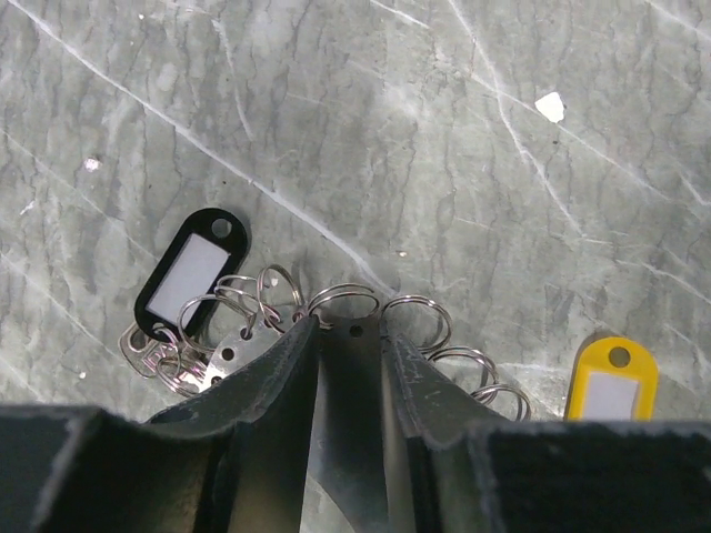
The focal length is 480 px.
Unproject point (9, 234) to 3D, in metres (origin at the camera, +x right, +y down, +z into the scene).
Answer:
(-0.125, -0.011, 0.176)

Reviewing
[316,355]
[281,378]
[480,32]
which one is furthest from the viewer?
[480,32]

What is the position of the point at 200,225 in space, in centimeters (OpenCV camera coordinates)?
(-5.3, -1.4, 16.5)

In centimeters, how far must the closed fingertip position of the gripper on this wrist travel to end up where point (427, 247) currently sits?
3.7

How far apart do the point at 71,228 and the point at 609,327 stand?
187 millimetres

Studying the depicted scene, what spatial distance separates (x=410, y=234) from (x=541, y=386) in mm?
64

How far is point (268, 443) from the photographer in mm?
77

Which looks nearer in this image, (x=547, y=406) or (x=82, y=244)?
(x=547, y=406)

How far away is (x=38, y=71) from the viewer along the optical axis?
0.179m

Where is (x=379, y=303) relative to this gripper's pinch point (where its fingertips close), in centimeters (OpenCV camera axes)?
(1.0, -0.6, 0.9)

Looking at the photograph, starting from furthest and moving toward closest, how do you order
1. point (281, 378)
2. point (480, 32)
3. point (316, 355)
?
point (480, 32), point (316, 355), point (281, 378)

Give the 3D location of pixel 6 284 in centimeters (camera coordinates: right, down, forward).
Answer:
(-12.6, 0.7, 17.4)

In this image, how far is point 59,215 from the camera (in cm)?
17.4

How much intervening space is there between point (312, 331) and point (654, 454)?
105mm

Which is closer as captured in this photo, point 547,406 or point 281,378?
point 281,378

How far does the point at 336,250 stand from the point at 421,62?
7.0 centimetres

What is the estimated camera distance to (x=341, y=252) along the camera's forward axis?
16.1 cm

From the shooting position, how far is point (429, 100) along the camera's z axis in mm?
161

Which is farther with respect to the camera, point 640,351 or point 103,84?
point 103,84

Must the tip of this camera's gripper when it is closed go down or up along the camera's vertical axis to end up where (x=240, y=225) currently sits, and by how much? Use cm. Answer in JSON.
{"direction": "up", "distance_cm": 3.2}

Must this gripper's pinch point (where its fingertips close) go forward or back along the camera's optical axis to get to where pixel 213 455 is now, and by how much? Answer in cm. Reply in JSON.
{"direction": "back", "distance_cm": 9.9}

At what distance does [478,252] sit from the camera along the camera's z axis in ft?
0.512

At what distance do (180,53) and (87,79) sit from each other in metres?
0.036

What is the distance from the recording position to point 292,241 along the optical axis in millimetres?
163

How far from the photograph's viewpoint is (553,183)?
0.508ft

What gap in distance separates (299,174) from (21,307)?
4.35 inches

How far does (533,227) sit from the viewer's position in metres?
0.154
